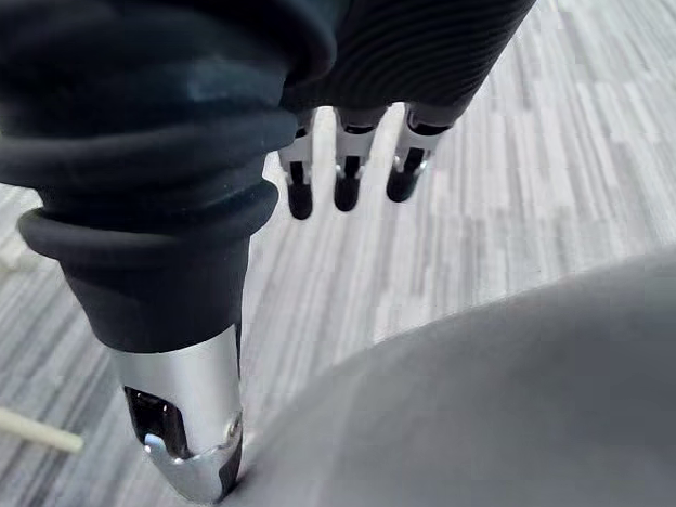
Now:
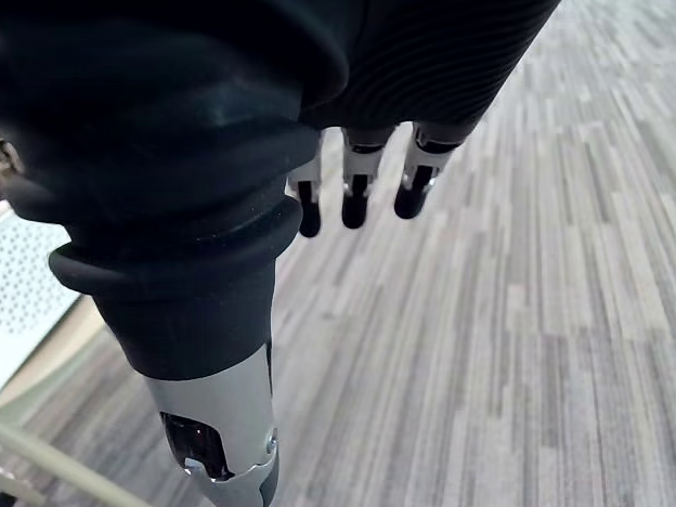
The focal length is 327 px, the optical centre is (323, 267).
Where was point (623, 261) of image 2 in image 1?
[538, 150]
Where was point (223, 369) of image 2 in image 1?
on the gripper
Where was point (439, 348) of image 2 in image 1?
[366, 236]
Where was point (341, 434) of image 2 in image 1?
[266, 326]
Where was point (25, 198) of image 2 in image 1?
on the gripper
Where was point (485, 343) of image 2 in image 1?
[411, 230]
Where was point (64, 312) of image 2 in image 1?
out of view
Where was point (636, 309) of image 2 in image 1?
[546, 193]
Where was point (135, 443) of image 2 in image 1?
[15, 361]
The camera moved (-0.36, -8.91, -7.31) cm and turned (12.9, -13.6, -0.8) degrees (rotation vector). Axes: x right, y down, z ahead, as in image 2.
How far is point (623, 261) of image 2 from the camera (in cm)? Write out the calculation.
Match in image 1: (538, 150)
Lens distortion: small
With the camera's turn undone = (538, 150) rotated by (-12.9, 13.6, 0.8) degrees = (655, 217)
Disparity in y = 217 - 261 = -44 px
Pixels from centre = 217 - 267 = -50 px
Depth = (focal length × move down - pixels from centre × move ahead) / disparity = (327 × (-8.91) - (-50) × (-7.31)) / (-44) = (-2913.57 - 365.5) / (-44) = -3279.07 / (-44) = 74.5 cm
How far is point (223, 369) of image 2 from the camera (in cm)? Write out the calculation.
Match in image 1: it moves with the camera, so can't triangulate
Depth ≈ 6.4 cm
